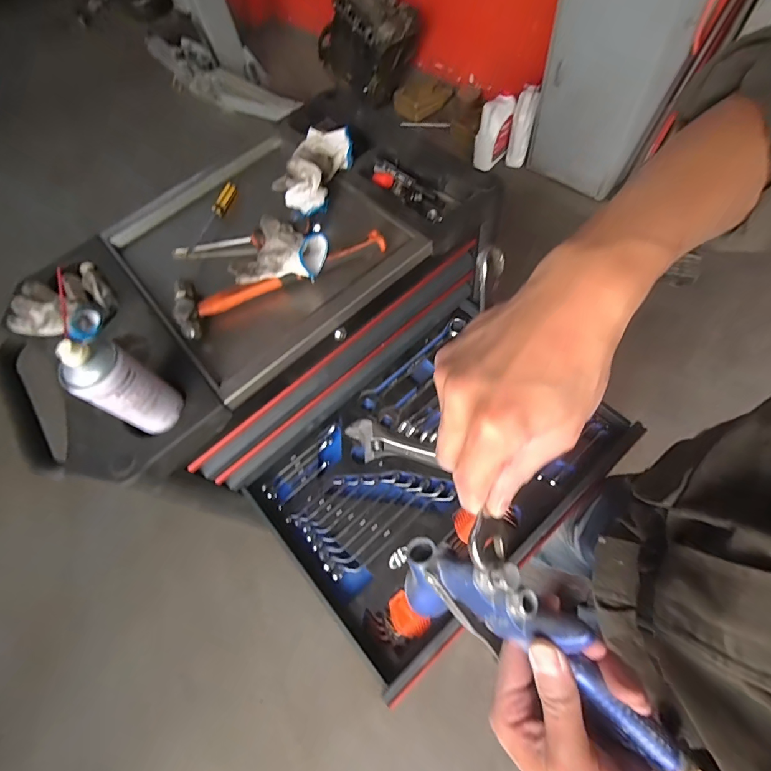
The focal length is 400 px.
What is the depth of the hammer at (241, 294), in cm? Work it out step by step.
Edges: (176, 323), (376, 229)
Physical size across the view ≈ 33.6 cm
Size in the image = √((376 − 176)² + (323 − 229)²) = 221 px
Distance from the camera = focal length × physical size / size in the image = 400 × 33.6 / 221 = 60.8 cm
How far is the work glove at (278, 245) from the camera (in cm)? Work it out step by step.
Edges: (230, 267), (322, 267)
Physical size across the view ≈ 14.0 cm
Size in the image = 322 − 230 = 92 px
Distance from the camera = focal length × physical size / size in the image = 400 × 14.0 / 92 = 60.9 cm
